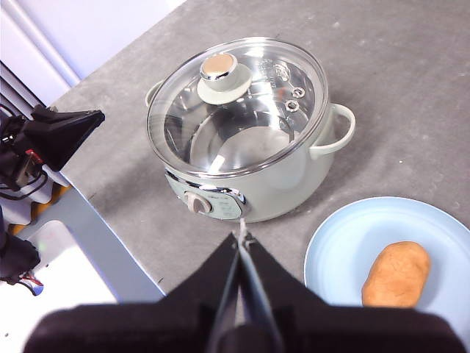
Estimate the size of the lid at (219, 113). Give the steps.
True span ≈ 23.4 cm
Edges: (149, 137), (325, 78)
Span in pixels = sqrt((325 - 149)^2 + (137 - 78)^2) = 186 px
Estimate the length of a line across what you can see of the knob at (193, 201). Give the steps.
True span ≈ 3.2 cm
Edges: (185, 201), (210, 203)
Span in pixels = sqrt((210 - 185)^2 + (203 - 201)^2) = 25 px
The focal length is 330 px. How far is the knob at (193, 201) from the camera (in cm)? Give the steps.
Distance from the camera = focal length * true span / span in pixels = 330 * 3.2 / 25 = 42.2 cm
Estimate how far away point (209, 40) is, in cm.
75.3
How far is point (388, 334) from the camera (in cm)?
5.3
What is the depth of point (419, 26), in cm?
60.4
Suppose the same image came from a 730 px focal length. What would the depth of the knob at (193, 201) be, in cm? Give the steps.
Distance from the camera = focal length * true span / span in pixels = 730 * 3.2 / 25 = 93.4 cm
